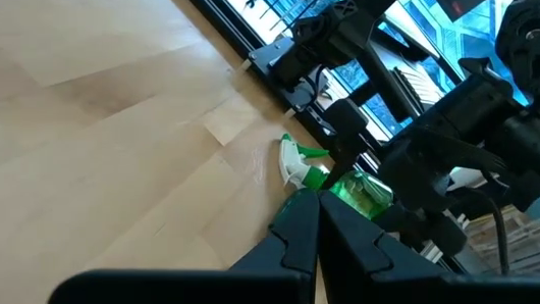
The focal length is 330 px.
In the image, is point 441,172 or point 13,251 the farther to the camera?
point 441,172

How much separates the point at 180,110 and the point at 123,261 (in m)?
0.187

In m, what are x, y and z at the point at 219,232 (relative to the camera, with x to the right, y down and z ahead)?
(-0.050, 0.080, 0.334)

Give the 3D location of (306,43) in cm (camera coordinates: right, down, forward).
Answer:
(5.5, -16.4, 49.5)

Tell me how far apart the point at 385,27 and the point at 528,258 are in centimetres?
329.5

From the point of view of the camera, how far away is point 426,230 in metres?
0.315

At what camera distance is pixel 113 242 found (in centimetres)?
26.2

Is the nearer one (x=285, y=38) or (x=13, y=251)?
(x=13, y=251)

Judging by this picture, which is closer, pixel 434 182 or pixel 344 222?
pixel 344 222

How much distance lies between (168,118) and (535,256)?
404.9 centimetres

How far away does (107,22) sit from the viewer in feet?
1.274

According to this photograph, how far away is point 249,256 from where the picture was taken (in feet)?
0.211

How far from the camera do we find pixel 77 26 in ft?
1.172

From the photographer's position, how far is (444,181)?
270 mm

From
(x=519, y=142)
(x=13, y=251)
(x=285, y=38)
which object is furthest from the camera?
(x=285, y=38)

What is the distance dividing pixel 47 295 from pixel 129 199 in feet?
0.300

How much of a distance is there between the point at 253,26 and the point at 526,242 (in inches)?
151.51

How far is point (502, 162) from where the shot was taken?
0.860ft

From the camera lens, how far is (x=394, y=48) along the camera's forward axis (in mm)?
1165

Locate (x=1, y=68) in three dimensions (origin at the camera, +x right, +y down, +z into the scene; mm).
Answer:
(-221, -68, 278)

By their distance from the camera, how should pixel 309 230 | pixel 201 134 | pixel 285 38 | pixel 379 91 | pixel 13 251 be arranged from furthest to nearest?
pixel 379 91, pixel 285 38, pixel 201 134, pixel 13 251, pixel 309 230

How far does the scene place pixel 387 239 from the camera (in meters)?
0.071

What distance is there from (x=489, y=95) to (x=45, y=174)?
1.216 ft
